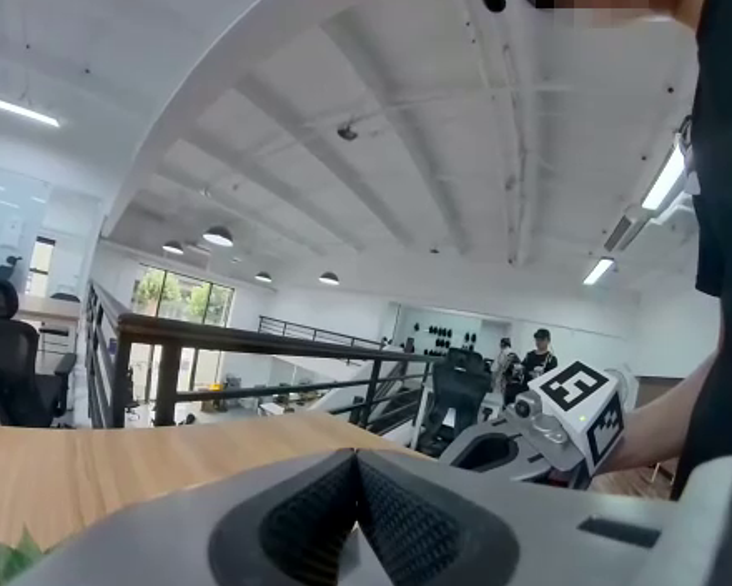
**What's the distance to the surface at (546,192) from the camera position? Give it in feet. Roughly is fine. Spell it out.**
ten feet

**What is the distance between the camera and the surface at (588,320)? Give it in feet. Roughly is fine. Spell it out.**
fifteen feet

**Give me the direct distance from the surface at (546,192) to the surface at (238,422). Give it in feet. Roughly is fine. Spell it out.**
fourteen feet

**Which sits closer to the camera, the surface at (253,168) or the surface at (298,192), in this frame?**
the surface at (253,168)

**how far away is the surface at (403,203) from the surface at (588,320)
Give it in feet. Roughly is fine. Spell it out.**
fifteen feet

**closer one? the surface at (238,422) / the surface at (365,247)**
the surface at (238,422)

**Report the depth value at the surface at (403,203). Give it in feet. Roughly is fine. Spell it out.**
sixteen feet

